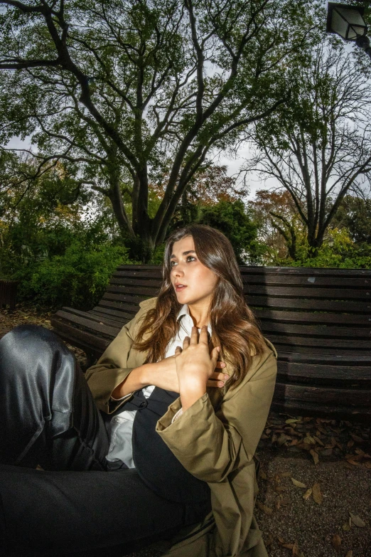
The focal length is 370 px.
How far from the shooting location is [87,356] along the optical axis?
418 cm

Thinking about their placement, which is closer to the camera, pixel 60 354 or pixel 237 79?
pixel 60 354

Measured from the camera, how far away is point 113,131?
1323 centimetres

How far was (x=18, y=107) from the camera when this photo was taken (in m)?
13.8

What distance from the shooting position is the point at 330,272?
307 centimetres

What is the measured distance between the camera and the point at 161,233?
15383 mm

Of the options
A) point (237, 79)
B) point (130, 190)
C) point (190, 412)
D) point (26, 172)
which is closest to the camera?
point (190, 412)

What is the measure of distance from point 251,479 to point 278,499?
101 centimetres

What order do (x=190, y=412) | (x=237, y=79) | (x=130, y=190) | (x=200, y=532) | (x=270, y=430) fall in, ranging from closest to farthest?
1. (x=190, y=412)
2. (x=200, y=532)
3. (x=270, y=430)
4. (x=237, y=79)
5. (x=130, y=190)

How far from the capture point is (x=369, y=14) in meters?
10.1

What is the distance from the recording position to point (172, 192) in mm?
14945

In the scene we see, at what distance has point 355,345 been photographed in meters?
2.83

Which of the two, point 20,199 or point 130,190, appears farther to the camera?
point 130,190

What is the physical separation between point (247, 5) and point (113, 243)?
9.88 metres

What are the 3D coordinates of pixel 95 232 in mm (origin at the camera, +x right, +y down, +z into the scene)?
(-2404, -1216, 9766)

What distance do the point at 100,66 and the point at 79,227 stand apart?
807cm

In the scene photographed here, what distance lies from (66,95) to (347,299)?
15.1 meters

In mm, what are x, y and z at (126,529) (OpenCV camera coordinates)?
(-206, 880, 1281)

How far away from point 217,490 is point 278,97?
46.2 feet

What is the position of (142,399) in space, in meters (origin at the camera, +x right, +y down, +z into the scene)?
(-0.21, 0.59, 1.78)

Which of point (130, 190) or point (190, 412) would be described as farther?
point (130, 190)

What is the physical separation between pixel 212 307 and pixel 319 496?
1468 millimetres

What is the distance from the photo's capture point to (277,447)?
9.53 feet
